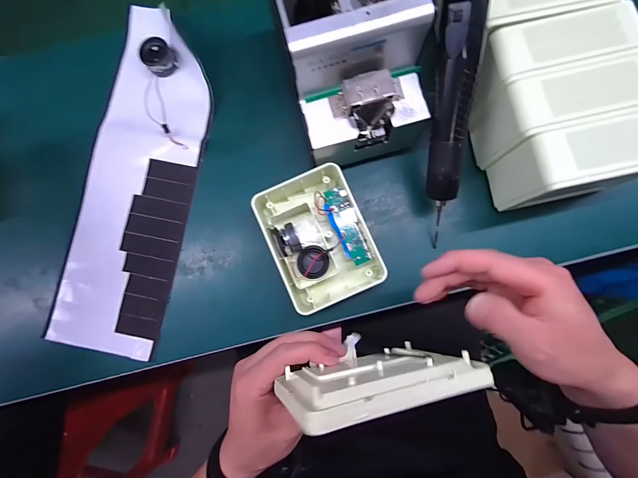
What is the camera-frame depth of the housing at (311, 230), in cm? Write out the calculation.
Edge pixels: (291, 178), (345, 299)
Physical size across the line of sight ≈ 15.2 cm
Size in pixels = √((345 - 291)² + (299 - 178)²) = 133 px
Focal length ≈ 310 px
Distance = focal length × physical size / size in pixels = 310 × 15.2 / 133 = 35.4 cm
